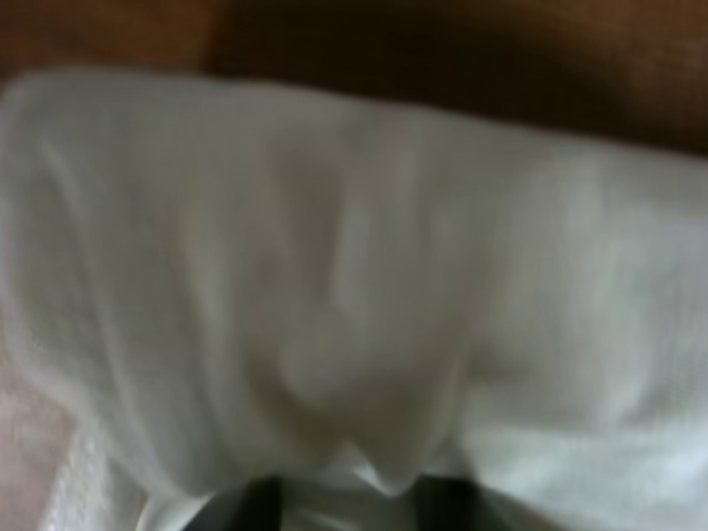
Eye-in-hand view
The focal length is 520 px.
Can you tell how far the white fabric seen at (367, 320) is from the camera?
approximately 8.3 centimeters
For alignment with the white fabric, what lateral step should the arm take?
right: 0.3 centimeters
